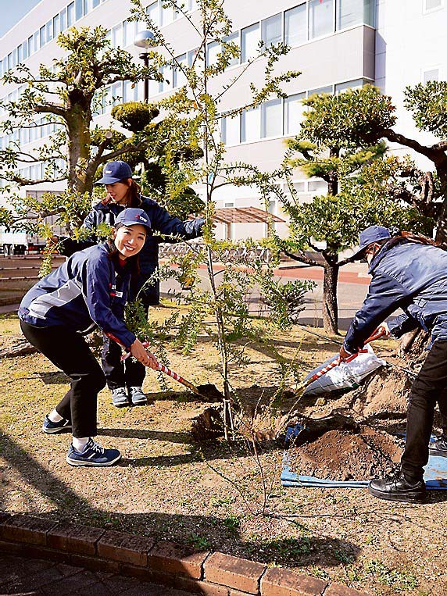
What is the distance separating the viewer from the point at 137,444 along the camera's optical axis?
14.0 ft

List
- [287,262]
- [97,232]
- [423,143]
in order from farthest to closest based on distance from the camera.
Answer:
[287,262]
[423,143]
[97,232]

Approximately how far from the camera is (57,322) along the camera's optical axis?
3.78 meters

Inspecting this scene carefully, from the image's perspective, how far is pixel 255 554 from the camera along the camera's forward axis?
2840 millimetres

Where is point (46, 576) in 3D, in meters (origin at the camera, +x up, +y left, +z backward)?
(-1.26, 0.80, -2.85)

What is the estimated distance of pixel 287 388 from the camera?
5.48 meters

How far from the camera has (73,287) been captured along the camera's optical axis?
147 inches

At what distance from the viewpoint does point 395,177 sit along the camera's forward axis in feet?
23.9

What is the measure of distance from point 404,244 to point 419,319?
0.43 m

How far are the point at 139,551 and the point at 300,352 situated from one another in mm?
4715

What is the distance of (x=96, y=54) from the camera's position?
293 inches

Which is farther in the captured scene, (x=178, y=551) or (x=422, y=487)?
(x=422, y=487)

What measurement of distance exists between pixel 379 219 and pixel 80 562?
4.95 meters

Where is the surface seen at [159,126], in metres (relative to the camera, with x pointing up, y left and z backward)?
(1.70, 0.63, -6.23)

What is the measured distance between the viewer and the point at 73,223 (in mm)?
6188

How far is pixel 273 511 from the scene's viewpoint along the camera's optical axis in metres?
3.25

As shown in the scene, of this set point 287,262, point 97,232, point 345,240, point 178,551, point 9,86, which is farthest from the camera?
point 9,86

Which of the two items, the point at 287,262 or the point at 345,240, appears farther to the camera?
the point at 287,262

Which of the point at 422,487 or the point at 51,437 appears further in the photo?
the point at 51,437

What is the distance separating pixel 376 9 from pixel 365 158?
37.7 ft

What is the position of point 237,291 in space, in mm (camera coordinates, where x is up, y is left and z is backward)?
(41, -94, -4062)

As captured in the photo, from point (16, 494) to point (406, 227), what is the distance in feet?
16.2

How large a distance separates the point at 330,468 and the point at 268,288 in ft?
3.80
